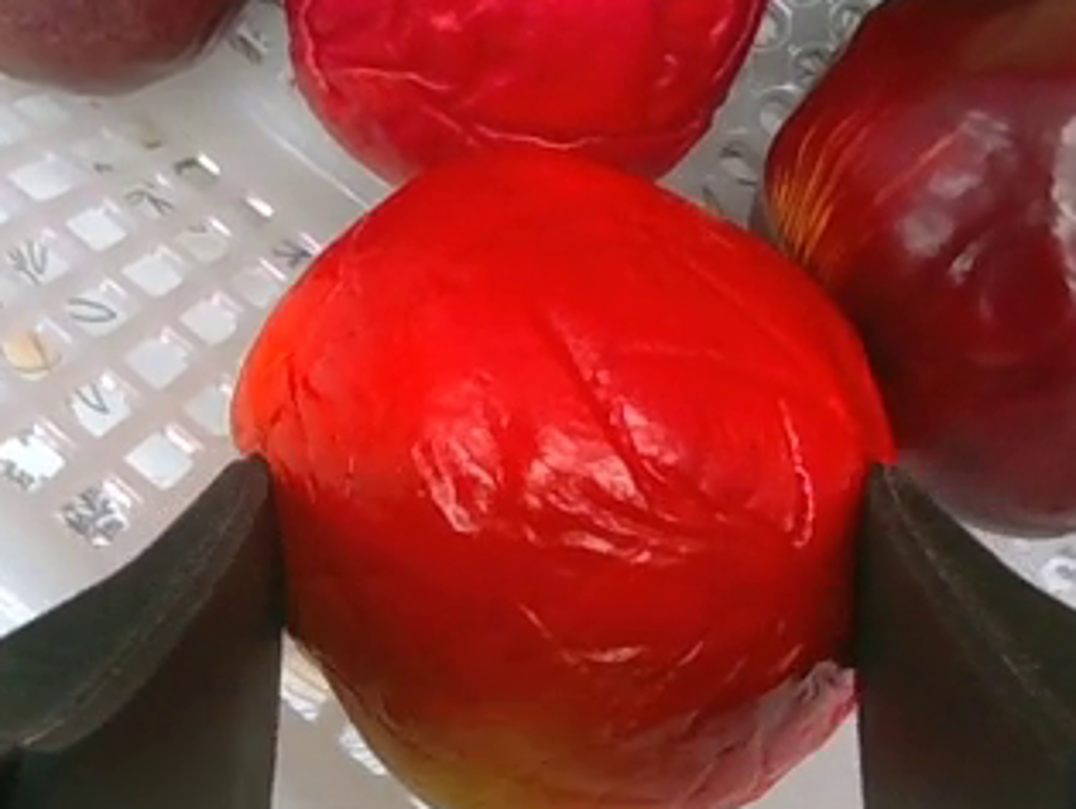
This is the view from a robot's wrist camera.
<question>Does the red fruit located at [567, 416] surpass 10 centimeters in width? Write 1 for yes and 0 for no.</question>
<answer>0</answer>
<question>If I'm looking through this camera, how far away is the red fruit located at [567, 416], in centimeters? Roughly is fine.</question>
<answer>12 centimeters</answer>
